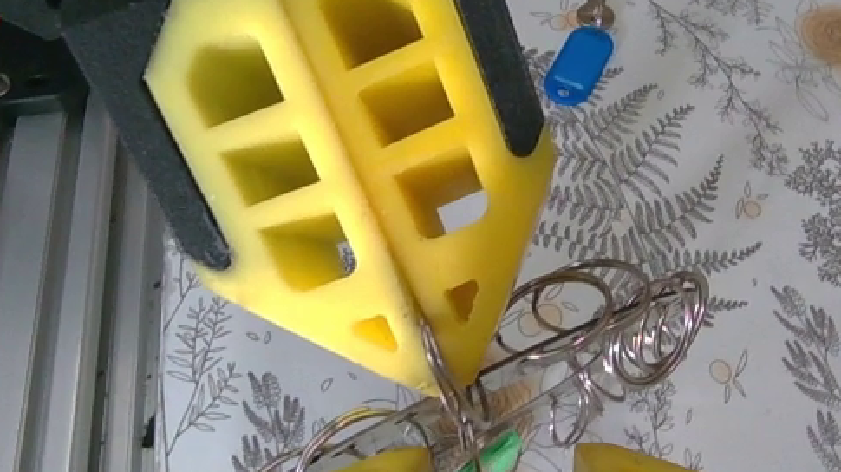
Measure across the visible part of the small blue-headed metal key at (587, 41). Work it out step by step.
Real size ≈ 2.1 cm
Endpoints: (571, 33), (610, 52)
Size in the image = sqrt((610 - 571)^2 + (52 - 33)^2) = 43 px
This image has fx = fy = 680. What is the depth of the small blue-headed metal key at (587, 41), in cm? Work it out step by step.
Distance = focal length * real size / size in the image = 680 * 2.1 / 43 = 33.2 cm
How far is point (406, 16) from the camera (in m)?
0.088
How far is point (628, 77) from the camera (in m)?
0.317
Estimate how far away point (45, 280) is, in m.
0.265
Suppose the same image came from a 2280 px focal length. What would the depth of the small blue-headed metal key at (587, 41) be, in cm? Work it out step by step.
Distance = focal length * real size / size in the image = 2280 * 2.1 / 43 = 111.3 cm
